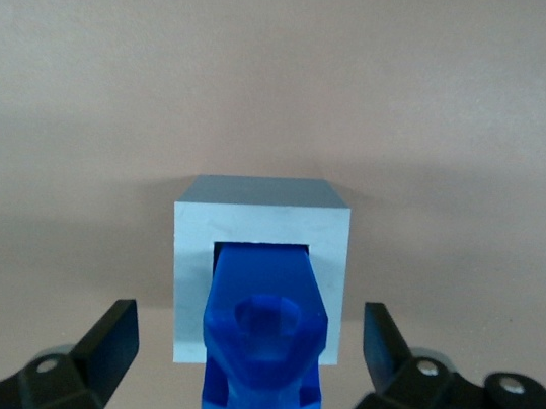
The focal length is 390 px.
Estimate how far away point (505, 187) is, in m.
0.294
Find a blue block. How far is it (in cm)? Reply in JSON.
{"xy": [264, 318], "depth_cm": 15.3}
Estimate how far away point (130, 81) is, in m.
0.263
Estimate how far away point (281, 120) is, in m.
0.274
